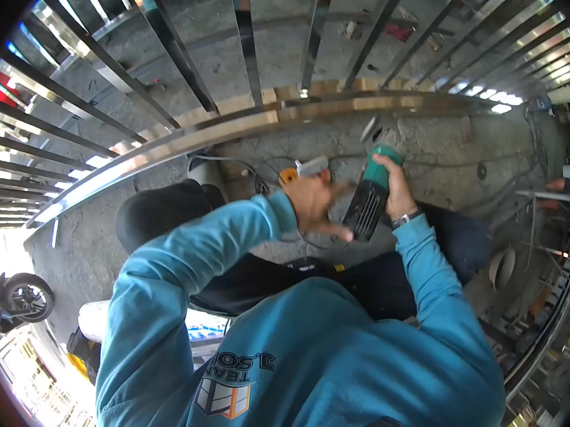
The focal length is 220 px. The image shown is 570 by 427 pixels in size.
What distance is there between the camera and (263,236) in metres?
0.328

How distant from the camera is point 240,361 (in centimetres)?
18.5

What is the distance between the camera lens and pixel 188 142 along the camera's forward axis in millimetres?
1219

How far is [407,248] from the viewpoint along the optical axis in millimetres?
355

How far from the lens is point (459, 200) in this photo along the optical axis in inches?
34.05

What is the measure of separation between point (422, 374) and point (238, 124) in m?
0.915

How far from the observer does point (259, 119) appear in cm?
79.0

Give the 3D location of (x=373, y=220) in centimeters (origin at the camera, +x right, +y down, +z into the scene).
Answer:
(15.9, 1.2, 37.2)

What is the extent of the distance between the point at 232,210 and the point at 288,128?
575 mm

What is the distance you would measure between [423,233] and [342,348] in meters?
0.245

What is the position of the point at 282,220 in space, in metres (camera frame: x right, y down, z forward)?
(-0.003, 0.011, 0.339)

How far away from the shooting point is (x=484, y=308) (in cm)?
99.2

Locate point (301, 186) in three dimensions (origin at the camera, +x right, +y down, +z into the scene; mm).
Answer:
(27, -43, 353)

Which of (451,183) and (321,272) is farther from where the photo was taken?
(451,183)

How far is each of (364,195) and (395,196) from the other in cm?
6.5

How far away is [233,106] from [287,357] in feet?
2.077

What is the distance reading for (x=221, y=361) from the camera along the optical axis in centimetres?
17.7

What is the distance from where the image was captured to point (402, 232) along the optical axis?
14.48 inches

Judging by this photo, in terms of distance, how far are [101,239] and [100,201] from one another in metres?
0.200
